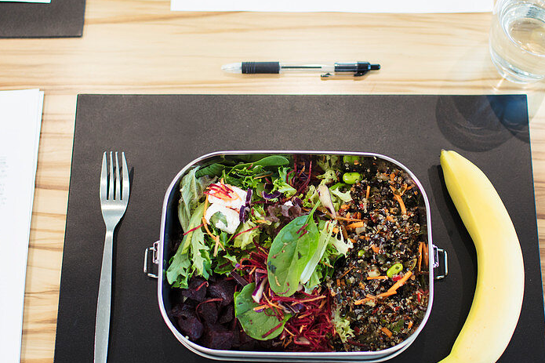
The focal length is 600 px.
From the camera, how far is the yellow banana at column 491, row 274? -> approximately 44.8 centimetres
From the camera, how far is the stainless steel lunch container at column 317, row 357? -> approximately 40.5 centimetres
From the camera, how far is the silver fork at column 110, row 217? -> approximately 47.9 centimetres
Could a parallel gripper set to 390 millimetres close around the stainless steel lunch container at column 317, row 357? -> yes
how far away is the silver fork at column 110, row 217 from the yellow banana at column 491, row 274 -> approximately 29.9 centimetres
